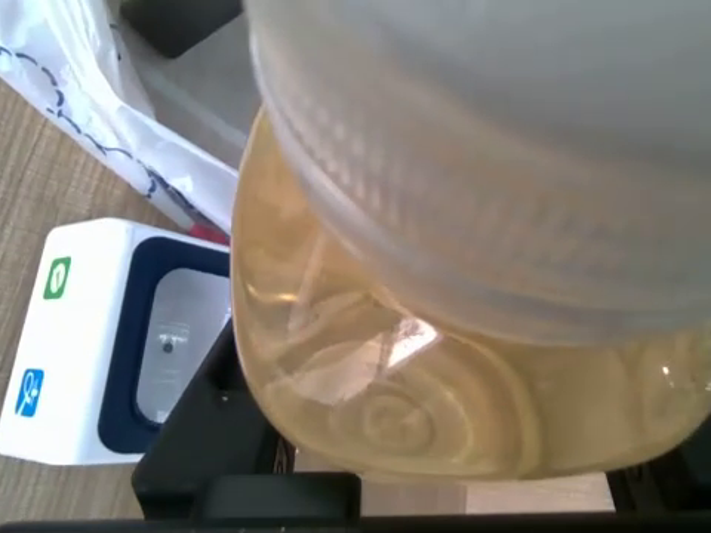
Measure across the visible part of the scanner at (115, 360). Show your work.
Actual size ≈ 9.4 cm
Endpoints: (89, 464), (150, 227)
Apparent size = √((150 - 89)² + (464 - 227)²) = 245 px
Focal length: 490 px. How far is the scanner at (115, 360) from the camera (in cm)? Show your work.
Distance = focal length · actual size / apparent size = 490 · 9.4 / 245 = 18.8 cm
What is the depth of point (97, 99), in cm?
19.5
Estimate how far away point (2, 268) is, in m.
0.21
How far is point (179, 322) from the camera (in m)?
0.21
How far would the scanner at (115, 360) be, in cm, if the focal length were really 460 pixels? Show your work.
Distance = focal length · actual size / apparent size = 460 · 9.4 / 245 = 17.6 cm
